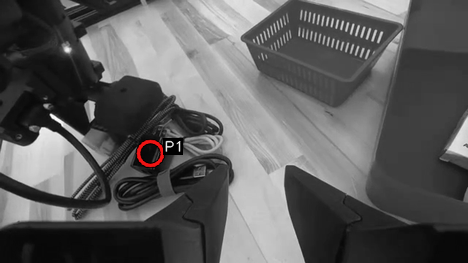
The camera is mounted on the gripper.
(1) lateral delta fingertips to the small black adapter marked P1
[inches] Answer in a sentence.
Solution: I need to move sideways to line up with the small black adapter marked P1, and the move is 4.1 inches left.
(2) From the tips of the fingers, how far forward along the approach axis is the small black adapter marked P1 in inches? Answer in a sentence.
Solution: Only counting the approach direction, the small black adapter marked P1 is forward of the fingertip plane by 5.5 inches.
